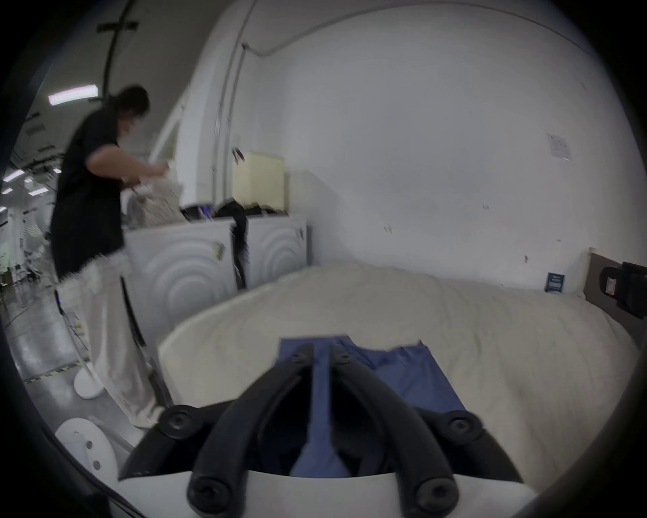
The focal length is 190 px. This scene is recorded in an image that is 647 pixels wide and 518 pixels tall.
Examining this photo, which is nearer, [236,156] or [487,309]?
[487,309]

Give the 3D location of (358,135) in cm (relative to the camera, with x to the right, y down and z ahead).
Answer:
(25.5, -91.9, 121.4)

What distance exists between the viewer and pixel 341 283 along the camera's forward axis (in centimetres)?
94.2

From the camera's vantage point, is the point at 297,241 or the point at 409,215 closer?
the point at 409,215

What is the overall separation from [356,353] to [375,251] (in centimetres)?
100.5

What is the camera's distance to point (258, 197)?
131.3cm

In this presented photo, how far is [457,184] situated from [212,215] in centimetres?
151.5

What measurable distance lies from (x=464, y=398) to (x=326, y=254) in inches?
54.11

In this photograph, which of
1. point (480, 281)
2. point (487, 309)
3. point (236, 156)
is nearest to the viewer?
point (487, 309)

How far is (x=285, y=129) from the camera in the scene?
1.530m

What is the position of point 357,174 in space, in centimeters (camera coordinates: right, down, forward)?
(24.5, -61.9, 129.3)

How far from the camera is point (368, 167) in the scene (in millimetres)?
1237

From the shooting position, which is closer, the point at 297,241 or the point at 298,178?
the point at 297,241

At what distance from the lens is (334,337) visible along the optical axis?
1.723 ft

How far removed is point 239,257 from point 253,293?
1.055 feet

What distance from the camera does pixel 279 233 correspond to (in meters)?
1.224

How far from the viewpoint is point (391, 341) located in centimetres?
49.7

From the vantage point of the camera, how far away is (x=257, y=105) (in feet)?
5.416

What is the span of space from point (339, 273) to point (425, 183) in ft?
2.622

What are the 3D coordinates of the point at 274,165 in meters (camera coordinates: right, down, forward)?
(-0.393, -0.757, 1.385)

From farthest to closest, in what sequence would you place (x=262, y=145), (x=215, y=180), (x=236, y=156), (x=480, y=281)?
(x=262, y=145)
(x=215, y=180)
(x=236, y=156)
(x=480, y=281)

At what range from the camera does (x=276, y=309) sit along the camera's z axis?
2.228 ft

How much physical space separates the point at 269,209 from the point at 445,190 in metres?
1.179
